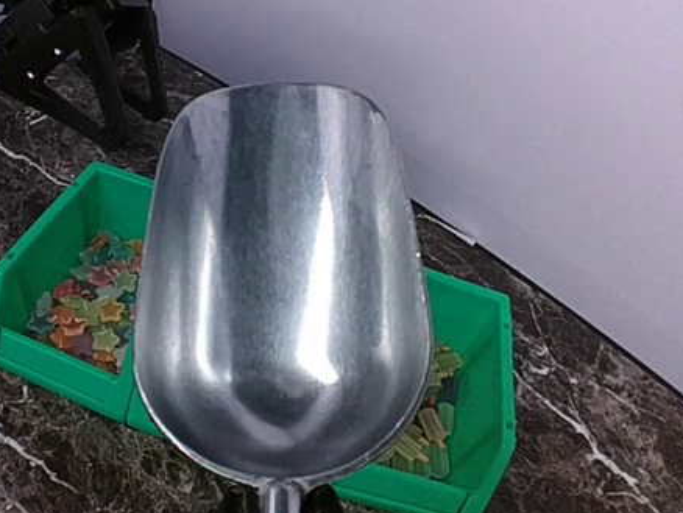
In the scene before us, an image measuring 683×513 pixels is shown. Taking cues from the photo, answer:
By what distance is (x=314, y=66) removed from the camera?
64.7 cm

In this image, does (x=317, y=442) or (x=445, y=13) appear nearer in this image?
(x=317, y=442)

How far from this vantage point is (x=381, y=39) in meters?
0.58

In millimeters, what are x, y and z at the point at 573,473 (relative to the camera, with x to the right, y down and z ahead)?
(202, 185, 407)

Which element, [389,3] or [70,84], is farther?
[70,84]

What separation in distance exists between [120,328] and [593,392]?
43.5 centimetres

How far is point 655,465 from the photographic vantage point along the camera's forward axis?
17.02 inches

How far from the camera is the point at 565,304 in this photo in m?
0.59

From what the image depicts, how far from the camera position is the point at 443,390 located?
1.402ft

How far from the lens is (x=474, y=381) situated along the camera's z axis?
40.6 cm

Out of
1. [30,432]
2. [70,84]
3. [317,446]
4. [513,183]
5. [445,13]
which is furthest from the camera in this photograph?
[70,84]

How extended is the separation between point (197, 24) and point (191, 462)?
641 millimetres

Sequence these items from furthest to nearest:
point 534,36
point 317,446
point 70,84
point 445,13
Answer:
point 70,84
point 445,13
point 534,36
point 317,446

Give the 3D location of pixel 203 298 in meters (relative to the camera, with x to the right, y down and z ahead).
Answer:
(-0.027, 0.008, 0.101)

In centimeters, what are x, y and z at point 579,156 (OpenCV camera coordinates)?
(24.5, -9.9, 50.6)

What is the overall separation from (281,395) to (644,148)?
0.50 m

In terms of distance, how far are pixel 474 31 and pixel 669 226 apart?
28.2 centimetres

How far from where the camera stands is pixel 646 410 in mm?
480

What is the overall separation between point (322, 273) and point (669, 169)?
1.584 ft

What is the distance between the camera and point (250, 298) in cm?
10.3

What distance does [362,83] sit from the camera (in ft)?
2.03

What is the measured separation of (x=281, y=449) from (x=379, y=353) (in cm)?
2.6

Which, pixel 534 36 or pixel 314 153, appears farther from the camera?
pixel 534 36
